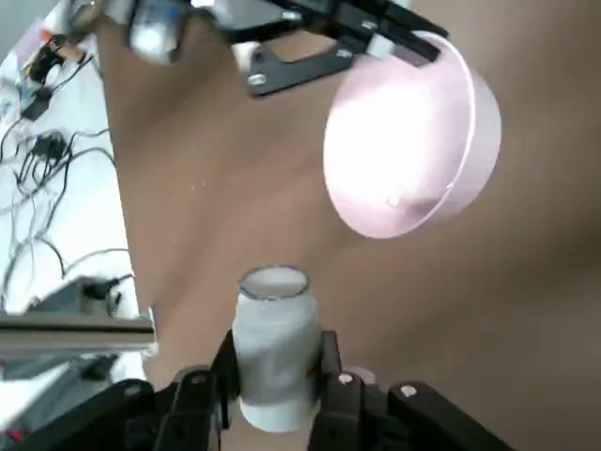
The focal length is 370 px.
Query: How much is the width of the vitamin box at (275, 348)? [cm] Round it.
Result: 3 centimeters
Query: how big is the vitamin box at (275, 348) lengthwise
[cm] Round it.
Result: 6 centimeters
